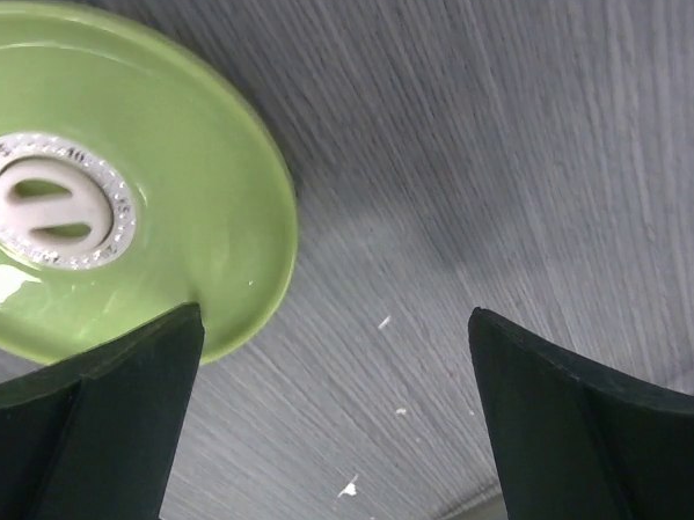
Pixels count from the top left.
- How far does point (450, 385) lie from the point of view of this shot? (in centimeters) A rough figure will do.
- About 20 centimeters.
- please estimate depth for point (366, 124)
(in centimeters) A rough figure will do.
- About 13 centimeters.
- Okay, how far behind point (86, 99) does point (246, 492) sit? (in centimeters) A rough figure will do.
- About 13 centimeters.
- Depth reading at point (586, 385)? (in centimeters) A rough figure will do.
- About 8 centimeters.
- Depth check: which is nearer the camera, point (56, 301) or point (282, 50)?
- Point (282, 50).
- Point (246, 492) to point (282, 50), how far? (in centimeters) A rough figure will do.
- About 22 centimeters.
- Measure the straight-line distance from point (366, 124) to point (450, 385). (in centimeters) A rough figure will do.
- About 12 centimeters.
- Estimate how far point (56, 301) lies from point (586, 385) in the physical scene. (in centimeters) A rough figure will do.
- About 15 centimeters.
